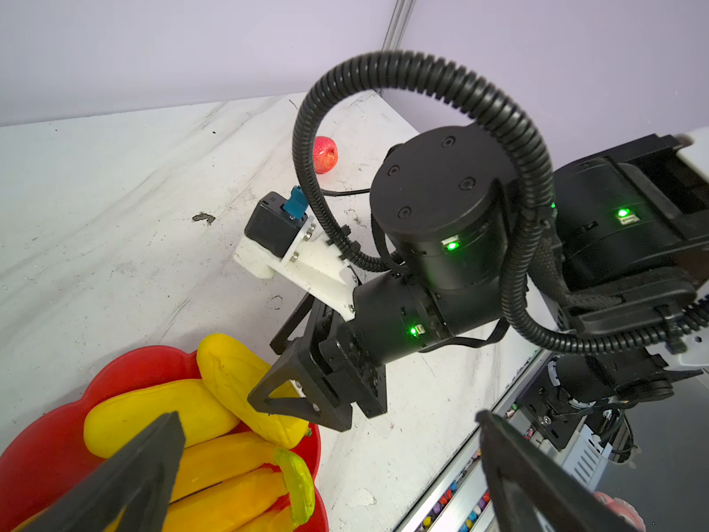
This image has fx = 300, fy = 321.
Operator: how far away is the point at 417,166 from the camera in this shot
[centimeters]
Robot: 14 centimeters
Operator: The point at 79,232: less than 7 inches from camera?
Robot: no
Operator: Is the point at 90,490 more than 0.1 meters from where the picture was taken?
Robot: no
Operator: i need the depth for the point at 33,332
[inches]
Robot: 11 inches
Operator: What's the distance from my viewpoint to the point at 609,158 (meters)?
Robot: 0.18 meters
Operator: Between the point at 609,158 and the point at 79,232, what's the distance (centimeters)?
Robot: 53 centimeters
